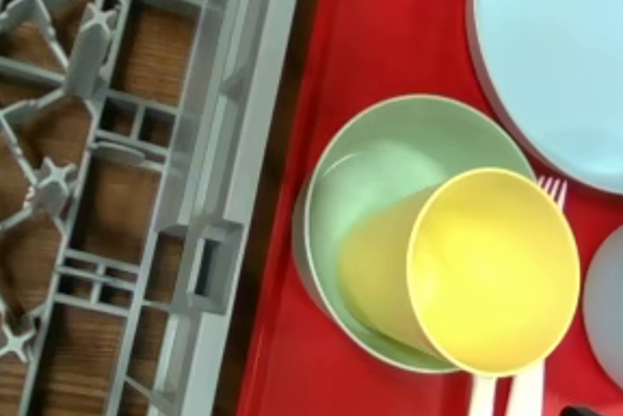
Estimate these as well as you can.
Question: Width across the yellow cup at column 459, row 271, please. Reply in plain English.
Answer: About 0.084 m.

